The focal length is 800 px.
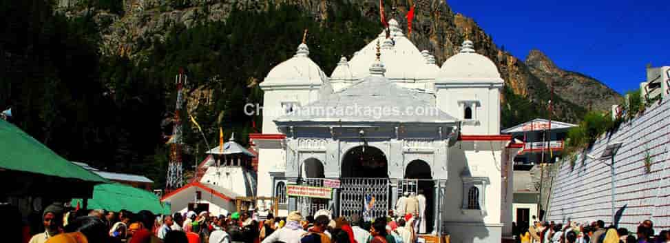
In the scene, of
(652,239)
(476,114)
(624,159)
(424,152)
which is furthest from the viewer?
(476,114)

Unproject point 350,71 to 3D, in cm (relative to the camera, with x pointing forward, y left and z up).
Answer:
(3566, -71, 222)

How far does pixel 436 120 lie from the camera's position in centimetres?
2644

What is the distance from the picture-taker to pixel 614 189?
2238cm

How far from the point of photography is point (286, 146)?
1075 inches

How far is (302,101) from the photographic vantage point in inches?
1357

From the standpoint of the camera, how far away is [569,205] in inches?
1249

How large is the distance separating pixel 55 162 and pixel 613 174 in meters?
15.6

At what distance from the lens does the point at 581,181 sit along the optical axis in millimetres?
29250

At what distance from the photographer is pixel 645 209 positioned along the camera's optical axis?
62.4 feet

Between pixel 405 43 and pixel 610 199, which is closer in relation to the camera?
pixel 610 199

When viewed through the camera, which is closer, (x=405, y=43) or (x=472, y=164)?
(x=472, y=164)

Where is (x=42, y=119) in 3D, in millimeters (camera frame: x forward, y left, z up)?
(61562, 22505, 132)

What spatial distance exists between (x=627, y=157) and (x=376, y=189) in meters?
8.24

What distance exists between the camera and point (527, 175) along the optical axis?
59219 mm

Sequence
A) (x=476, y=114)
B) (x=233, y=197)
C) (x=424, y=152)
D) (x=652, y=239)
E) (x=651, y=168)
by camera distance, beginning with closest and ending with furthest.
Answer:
(x=652, y=239)
(x=651, y=168)
(x=424, y=152)
(x=476, y=114)
(x=233, y=197)

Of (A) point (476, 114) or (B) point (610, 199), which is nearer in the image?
(B) point (610, 199)

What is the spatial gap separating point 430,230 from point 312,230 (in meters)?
18.6

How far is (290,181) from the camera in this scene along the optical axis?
27156 millimetres

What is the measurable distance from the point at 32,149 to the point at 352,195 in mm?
14764

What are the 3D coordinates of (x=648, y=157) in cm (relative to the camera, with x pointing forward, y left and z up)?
(1911, -750, -86)

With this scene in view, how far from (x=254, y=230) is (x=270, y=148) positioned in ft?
73.2

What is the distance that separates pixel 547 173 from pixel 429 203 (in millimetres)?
15584
